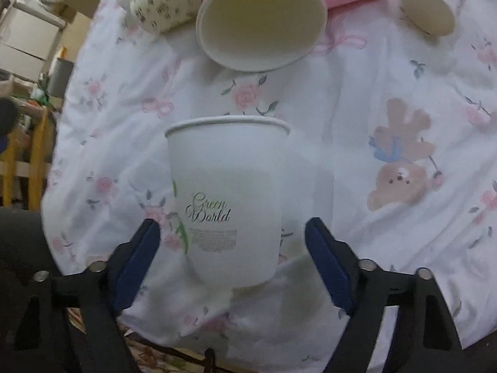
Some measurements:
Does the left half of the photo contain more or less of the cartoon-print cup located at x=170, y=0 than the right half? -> more
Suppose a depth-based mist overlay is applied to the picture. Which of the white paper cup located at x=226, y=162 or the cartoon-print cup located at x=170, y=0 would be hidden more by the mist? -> the cartoon-print cup
